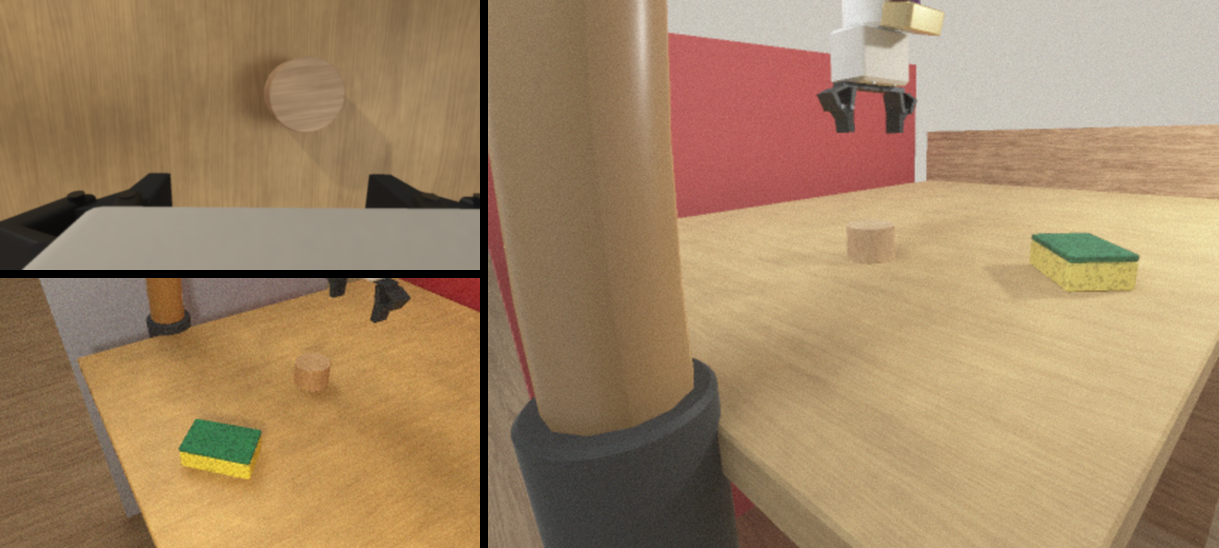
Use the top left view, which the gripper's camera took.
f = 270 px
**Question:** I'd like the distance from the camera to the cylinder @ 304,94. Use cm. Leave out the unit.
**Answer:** 19.5

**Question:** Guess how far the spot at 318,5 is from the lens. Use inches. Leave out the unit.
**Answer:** 8.6

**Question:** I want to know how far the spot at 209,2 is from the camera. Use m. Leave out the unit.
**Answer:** 0.217

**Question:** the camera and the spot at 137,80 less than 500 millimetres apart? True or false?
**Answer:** true

